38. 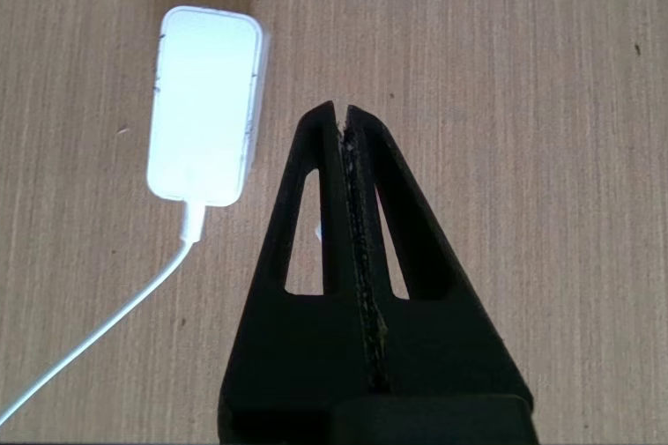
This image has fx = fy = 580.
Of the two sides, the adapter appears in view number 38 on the left.
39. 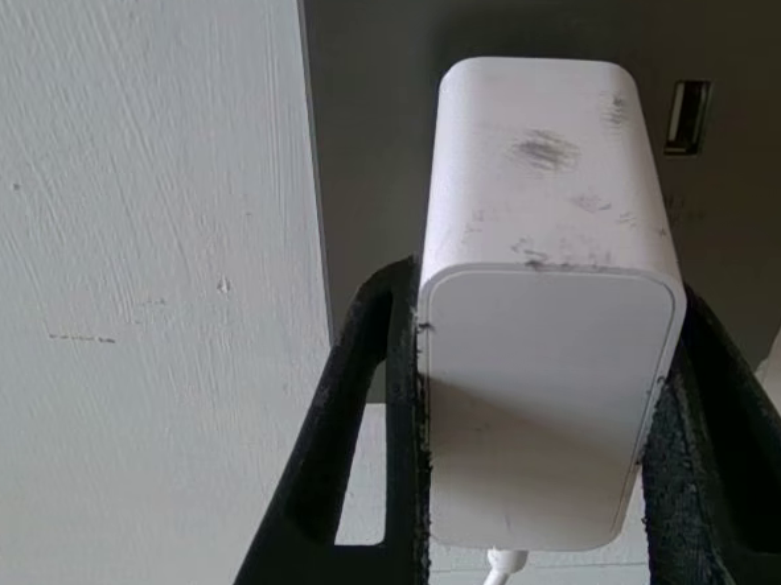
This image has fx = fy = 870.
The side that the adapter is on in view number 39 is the right.
